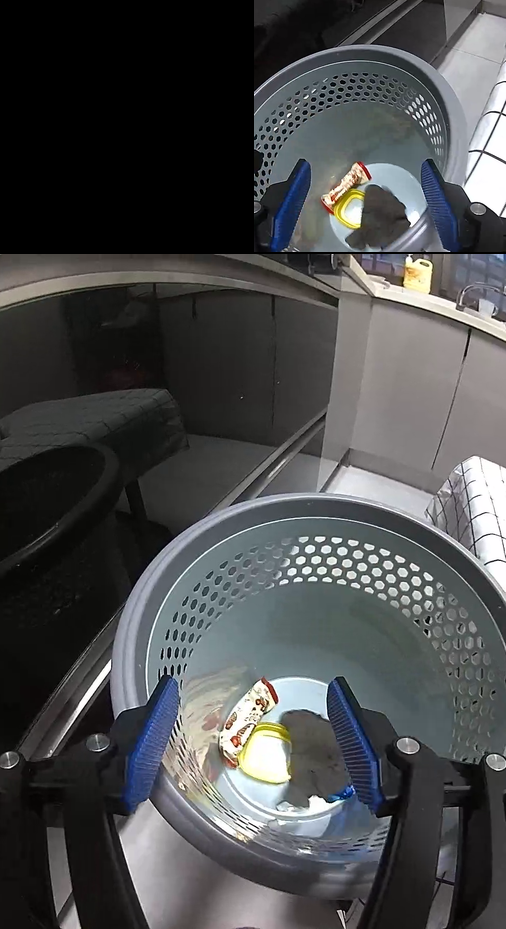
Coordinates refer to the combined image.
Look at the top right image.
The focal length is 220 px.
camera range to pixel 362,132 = 0.368m
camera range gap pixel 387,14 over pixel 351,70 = 0.193m
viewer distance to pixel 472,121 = 0.692m
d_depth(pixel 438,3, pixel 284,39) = 0.328m
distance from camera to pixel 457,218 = 0.075m
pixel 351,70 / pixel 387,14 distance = 0.275m
